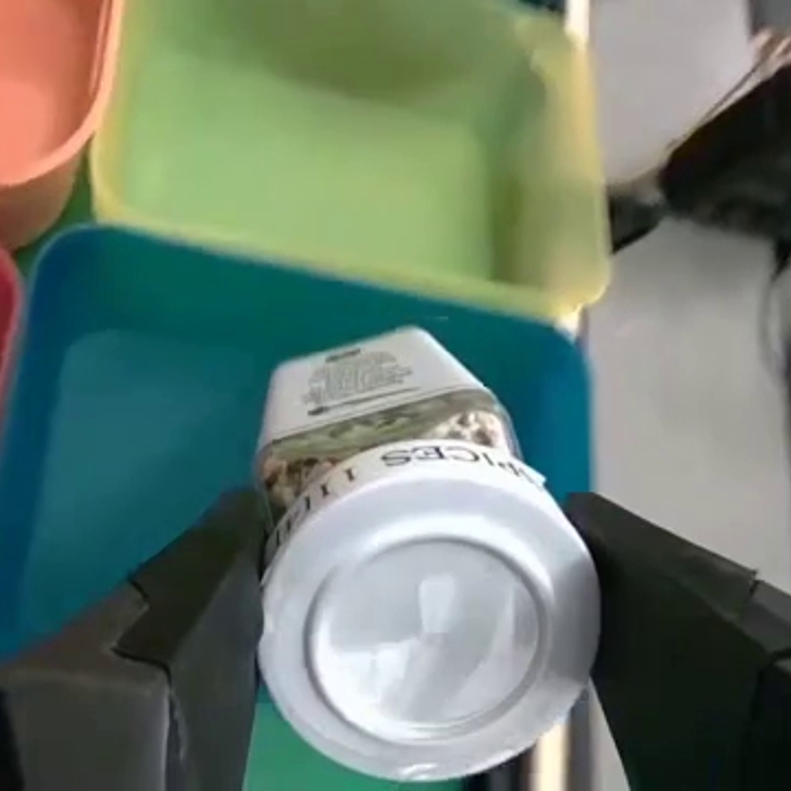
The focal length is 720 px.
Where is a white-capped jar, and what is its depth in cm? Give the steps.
Position in the image: (427, 644)
Edge pixels: (267, 556), (588, 552)
Size in the image = √((588 - 267)² + (556 - 552)²) = 321 px
True size ≈ 3.9 cm
Depth = focal length × true size / size in the image = 720 × 3.9 / 321 = 8.7 cm
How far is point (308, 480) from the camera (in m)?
0.104
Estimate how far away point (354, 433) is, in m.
0.108
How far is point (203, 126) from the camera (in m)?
0.297
